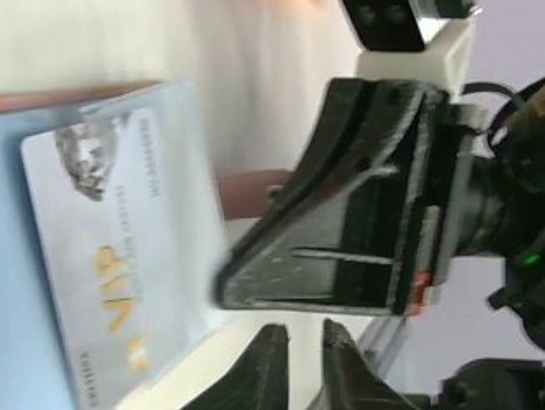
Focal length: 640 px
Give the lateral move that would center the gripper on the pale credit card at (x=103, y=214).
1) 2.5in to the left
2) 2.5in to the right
1
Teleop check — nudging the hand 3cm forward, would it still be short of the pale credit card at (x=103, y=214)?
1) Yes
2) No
1
